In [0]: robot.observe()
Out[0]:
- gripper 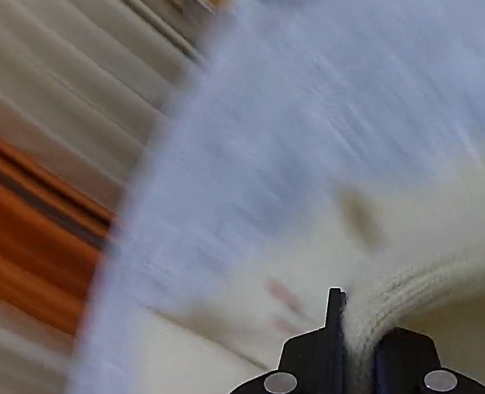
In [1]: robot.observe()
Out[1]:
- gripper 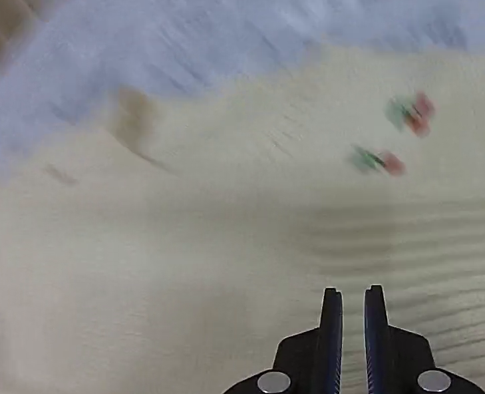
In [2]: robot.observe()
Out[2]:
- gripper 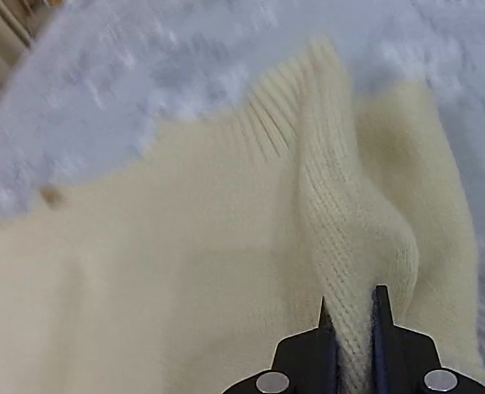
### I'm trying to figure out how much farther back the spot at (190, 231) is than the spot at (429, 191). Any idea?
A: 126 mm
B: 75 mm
B

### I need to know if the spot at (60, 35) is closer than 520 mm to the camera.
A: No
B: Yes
A

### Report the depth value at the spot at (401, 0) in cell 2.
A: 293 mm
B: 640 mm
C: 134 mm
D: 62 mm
A

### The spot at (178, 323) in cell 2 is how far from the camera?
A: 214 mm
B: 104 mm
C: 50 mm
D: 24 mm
A

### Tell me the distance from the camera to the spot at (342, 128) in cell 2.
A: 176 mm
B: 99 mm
A

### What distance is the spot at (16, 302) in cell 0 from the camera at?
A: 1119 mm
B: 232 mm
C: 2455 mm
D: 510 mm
A

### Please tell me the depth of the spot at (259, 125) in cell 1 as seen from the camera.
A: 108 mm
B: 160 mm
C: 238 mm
C

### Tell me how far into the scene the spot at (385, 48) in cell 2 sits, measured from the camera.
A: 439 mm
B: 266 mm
B

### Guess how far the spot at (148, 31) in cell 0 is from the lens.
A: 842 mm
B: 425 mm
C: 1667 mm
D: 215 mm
C

